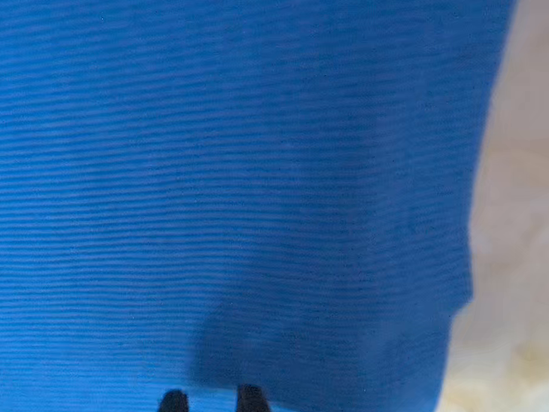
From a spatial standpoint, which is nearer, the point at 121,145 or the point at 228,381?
the point at 121,145

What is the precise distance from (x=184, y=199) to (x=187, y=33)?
0.106 feet

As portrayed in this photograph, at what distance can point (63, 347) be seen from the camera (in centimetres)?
9.8

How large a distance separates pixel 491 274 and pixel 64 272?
9.9 centimetres

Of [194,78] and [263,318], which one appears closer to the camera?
[194,78]

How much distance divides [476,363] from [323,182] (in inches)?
2.32

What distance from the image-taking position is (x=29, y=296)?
92mm

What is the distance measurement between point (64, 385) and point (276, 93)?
0.295ft

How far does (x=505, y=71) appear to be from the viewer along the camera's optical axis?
0.281 ft

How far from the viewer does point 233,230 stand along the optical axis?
0.299 ft

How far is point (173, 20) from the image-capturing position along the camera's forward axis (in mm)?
73

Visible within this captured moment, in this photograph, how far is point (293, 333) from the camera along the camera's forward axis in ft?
0.328

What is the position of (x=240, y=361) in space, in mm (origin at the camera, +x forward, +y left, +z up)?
(103, 9, -36)

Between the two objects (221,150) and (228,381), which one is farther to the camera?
(228,381)

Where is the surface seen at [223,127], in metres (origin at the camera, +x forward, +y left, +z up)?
(0.083, 0.011, 0.015)

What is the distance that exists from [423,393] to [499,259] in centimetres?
3.7

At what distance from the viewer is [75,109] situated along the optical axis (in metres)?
0.077

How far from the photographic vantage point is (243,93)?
81mm

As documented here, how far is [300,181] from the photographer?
8.8 cm

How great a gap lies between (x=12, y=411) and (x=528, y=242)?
136 millimetres

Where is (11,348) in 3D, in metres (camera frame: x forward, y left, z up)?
(0.097, 0.069, -0.035)
